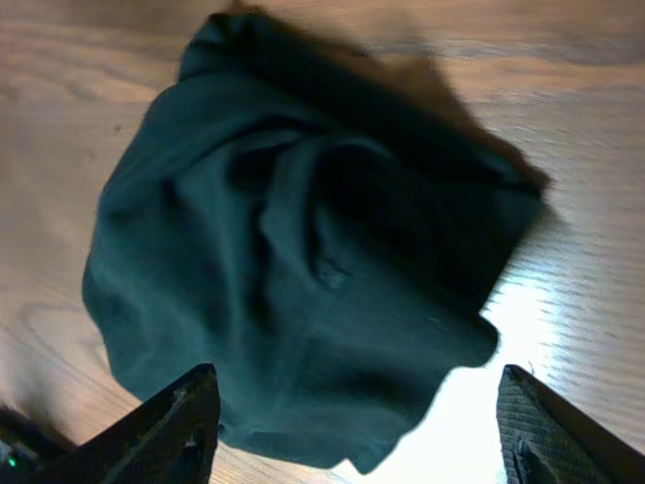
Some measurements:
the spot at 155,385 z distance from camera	0.24 m
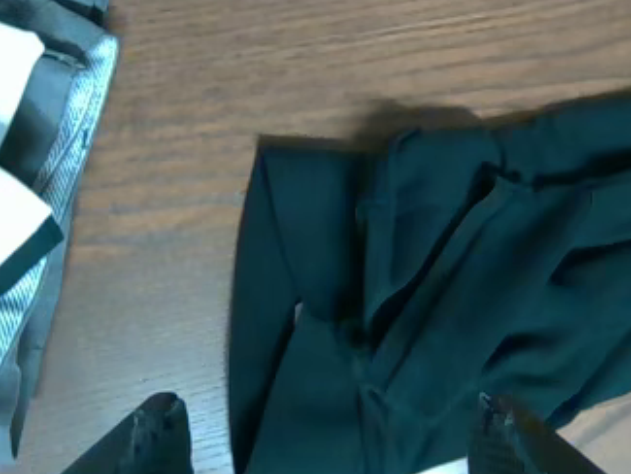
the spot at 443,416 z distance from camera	0.37 m
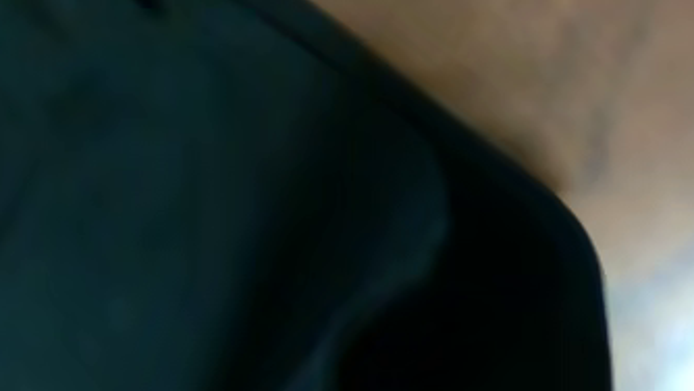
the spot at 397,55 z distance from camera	0.22 m
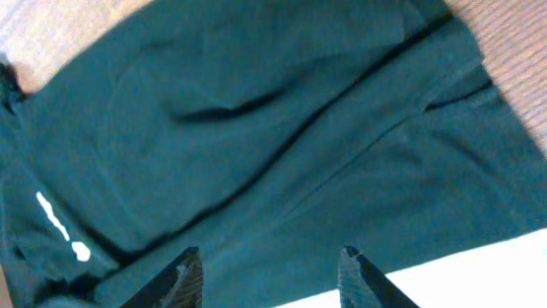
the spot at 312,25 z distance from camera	0.23 m
